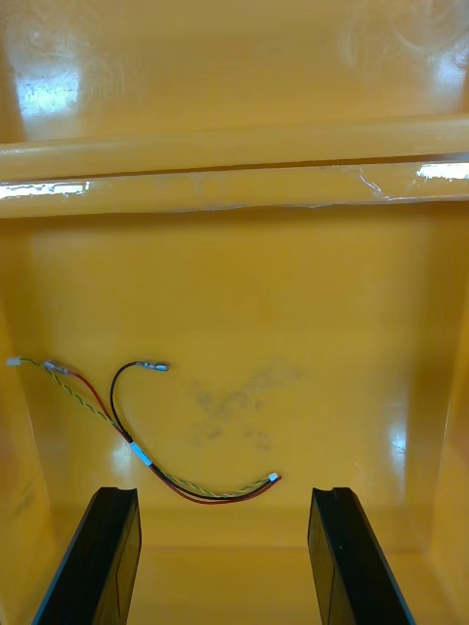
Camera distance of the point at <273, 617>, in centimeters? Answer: About 26.7cm.
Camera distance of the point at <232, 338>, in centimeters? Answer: About 25.4cm.
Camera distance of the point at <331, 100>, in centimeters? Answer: About 20.9cm.
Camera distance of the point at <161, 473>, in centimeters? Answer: About 29.0cm.
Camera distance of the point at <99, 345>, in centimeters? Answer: About 26.1cm.
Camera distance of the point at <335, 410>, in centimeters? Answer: About 26.6cm.
